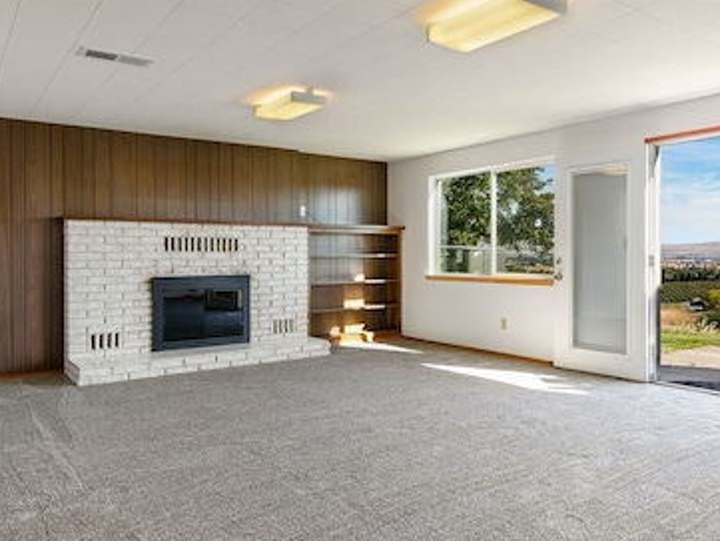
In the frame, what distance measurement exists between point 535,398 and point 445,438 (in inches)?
52.2

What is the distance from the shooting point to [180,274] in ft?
21.4

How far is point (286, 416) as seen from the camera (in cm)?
434

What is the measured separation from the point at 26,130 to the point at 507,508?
556 cm

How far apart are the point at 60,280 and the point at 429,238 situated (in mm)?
4301

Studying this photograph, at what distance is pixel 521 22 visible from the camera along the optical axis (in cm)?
302

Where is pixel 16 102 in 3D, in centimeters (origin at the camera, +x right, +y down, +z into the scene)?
(-292, -143, 526)

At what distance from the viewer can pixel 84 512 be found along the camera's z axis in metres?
2.76

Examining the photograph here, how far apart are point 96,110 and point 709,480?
5415mm

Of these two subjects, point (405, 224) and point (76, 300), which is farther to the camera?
point (405, 224)

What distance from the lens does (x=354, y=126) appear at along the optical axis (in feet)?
20.2

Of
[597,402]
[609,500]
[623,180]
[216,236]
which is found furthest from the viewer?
[216,236]

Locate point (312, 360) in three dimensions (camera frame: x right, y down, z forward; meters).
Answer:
(-0.51, 0.95, 6.59)

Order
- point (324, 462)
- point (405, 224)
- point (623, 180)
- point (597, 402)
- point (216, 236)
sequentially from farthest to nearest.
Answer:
point (405, 224) > point (216, 236) > point (623, 180) > point (597, 402) > point (324, 462)

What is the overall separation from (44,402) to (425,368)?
3350mm

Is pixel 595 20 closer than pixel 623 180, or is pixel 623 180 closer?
pixel 595 20

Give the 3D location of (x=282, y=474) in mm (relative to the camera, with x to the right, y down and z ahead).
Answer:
(-399, 1048, 3205)

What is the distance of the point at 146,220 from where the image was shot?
631 cm

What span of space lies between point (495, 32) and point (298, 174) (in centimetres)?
476

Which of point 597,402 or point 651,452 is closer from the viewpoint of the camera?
point 651,452

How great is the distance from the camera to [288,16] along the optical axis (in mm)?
3290

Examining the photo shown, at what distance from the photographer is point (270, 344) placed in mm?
6795

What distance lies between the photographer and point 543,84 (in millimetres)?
4531
